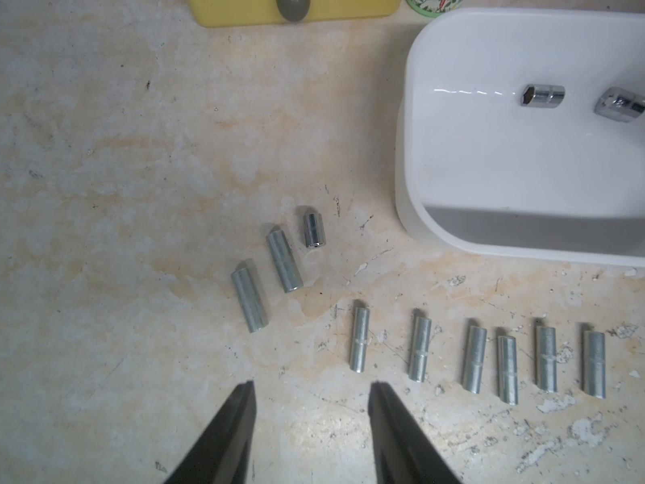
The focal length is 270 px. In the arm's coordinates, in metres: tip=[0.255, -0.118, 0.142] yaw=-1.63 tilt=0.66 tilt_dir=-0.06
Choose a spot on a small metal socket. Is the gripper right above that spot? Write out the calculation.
Small metal socket: at (540, 94)
Going straight down, the gripper lands at: (320, 340)
Offset right in the picture ≈ 0.199 m
Offset up in the picture ≈ 0.198 m
Picture right, in the arm's axes = (cos(yaw), sin(yaw)) = (cos(-1.63), sin(-1.63)) = (-0.059, -0.998)
Picture up, in the arm's axes = (-sin(yaw), cos(yaw)) = (0.998, -0.059)
Move = offset right × picture right + offset up × picture up = 0.199 × (-0.059, -0.998) + 0.198 × (0.998, -0.059) = (0.186, -0.210) m
Goal = tip + move = (0.255, -0.118) + (0.186, -0.210) = (0.441, -0.328) m
Distance to move = √(0.186² + (-0.210)²) = 0.281 m
Lined up (within 0.02 m)? 0.281 ≥ 0.02, so no
